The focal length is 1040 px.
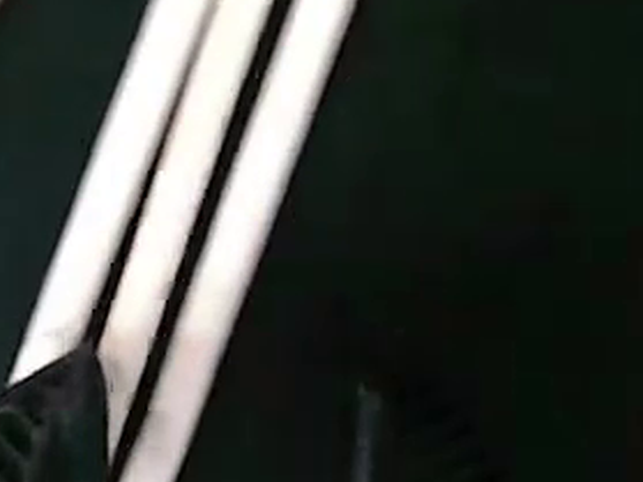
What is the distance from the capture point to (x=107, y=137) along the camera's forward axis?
0.384 feet

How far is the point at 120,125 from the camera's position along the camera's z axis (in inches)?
4.59

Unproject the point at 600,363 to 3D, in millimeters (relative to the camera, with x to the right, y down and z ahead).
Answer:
(34, 15, 135)

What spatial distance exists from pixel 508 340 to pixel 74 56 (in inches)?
2.46

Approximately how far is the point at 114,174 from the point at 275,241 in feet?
0.070

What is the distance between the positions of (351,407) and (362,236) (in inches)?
0.85

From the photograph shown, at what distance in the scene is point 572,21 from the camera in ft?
0.406

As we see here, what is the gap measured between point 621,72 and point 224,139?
4.6 centimetres

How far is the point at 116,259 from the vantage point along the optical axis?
12.4cm

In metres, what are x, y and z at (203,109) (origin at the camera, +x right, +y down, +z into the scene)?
(-0.013, -0.015, 0.119)

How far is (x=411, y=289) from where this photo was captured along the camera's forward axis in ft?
0.426

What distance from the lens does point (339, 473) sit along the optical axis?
0.442 ft

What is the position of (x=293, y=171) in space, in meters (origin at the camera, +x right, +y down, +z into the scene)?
(-0.003, -0.008, 0.124)

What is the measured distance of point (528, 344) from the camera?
0.133 metres

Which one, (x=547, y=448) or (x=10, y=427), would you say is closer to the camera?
(x=10, y=427)

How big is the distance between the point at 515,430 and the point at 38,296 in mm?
62

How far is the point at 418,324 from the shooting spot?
0.131m

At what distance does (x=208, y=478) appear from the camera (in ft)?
0.437
